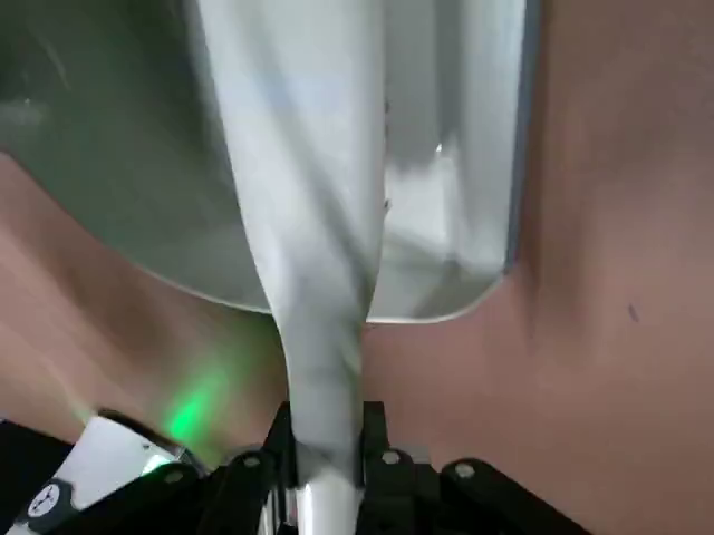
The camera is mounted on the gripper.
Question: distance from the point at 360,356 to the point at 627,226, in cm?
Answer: roughly 11.5 centimeters

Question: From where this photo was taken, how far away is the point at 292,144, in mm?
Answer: roughly 103 millimeters

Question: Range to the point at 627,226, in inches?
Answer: roughly 6.4 inches

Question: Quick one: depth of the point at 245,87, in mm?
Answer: roughly 98 millimeters

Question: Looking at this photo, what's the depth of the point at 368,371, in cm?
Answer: roughly 29.2 centimeters

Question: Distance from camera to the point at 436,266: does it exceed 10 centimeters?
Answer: yes

